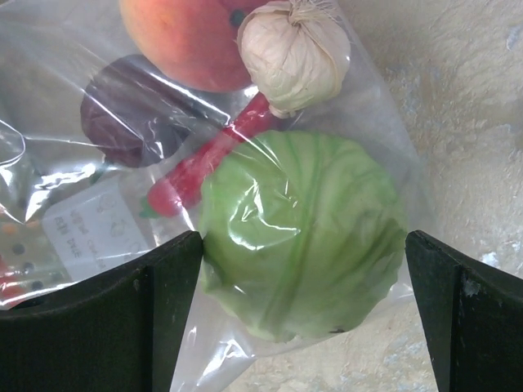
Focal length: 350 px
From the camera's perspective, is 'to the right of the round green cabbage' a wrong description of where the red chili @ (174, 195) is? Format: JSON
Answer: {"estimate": "yes"}
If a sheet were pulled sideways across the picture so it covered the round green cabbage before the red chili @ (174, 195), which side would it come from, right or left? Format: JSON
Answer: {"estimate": "right"}
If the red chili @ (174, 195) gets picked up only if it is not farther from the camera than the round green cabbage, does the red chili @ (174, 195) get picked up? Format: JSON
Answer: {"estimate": "no"}
